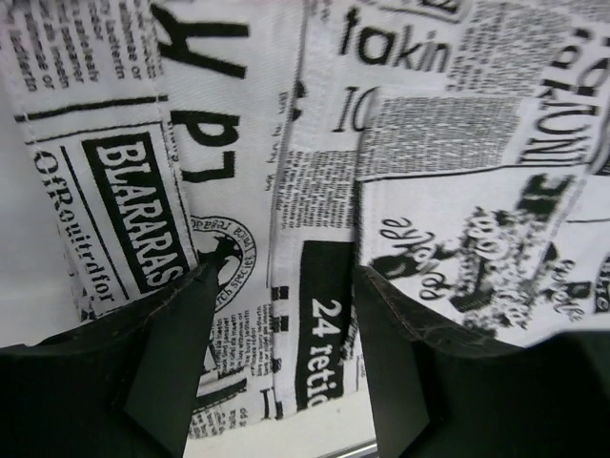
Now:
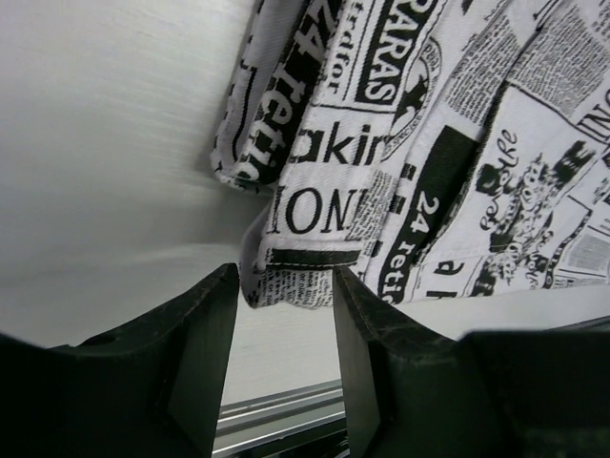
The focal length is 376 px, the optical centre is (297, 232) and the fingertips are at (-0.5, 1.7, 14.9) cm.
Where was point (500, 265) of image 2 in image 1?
[498, 314]
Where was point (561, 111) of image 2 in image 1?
[470, 168]
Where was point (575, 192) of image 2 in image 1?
[576, 216]
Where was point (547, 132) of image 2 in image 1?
[461, 194]
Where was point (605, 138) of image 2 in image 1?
[576, 160]
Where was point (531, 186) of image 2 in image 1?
[489, 236]
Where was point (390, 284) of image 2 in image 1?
[316, 386]
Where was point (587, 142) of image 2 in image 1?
[549, 172]
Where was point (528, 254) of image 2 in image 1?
[545, 289]
